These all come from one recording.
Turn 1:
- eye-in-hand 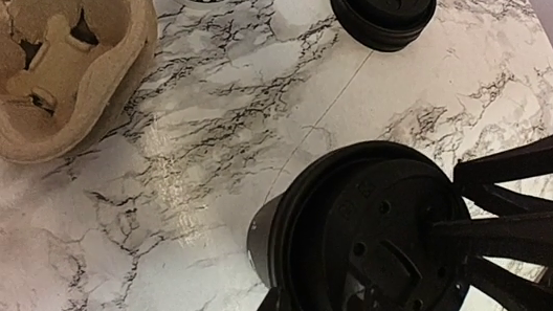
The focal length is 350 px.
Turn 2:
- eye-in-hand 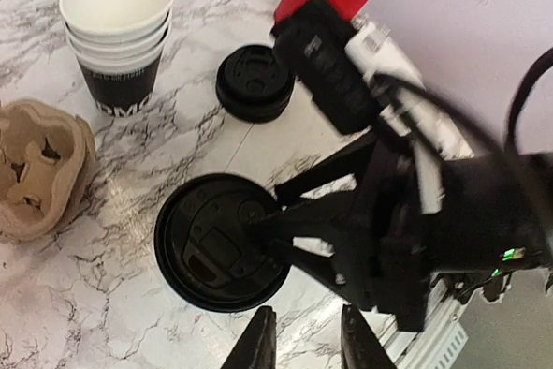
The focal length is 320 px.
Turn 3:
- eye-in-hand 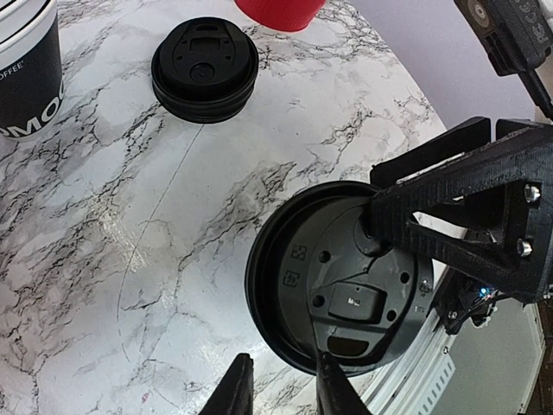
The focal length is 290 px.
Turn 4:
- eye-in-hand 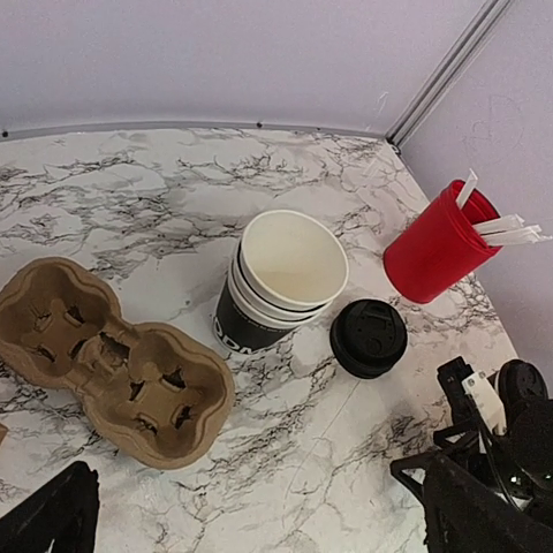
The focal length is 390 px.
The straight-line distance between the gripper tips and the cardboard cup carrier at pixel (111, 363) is 9.1 in.
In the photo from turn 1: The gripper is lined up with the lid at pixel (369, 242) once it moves 0.6 in to the right and 0.1 in up.
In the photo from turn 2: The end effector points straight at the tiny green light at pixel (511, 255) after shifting 3.4 in to the right and 0.1 in up.
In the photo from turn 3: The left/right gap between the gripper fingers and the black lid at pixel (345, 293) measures 1.0 in to the right.
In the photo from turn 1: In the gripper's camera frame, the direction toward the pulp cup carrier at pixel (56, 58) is up.
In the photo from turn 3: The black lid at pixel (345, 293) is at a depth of 4.3 in.
